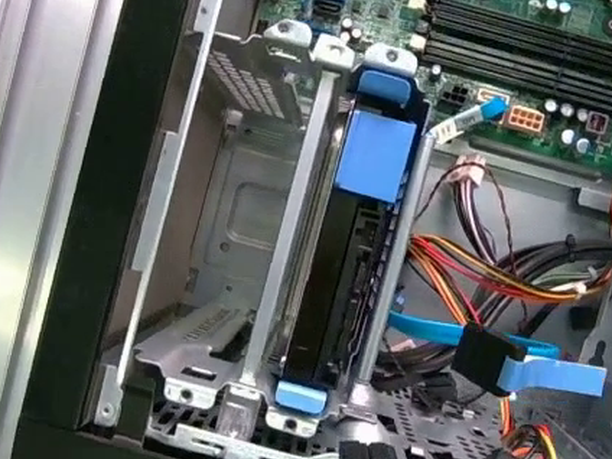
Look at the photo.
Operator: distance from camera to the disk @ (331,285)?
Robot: Around 19.0 centimetres.
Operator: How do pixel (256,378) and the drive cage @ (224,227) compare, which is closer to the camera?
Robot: That's pixel (256,378).
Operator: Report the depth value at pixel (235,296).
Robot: About 34.1 centimetres.
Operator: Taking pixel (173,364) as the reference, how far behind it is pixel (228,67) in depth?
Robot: That's about 3.1 centimetres.
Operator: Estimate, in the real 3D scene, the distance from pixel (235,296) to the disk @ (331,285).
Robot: It comes to 16.1 centimetres.
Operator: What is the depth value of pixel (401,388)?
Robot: 28.4 centimetres from the camera.
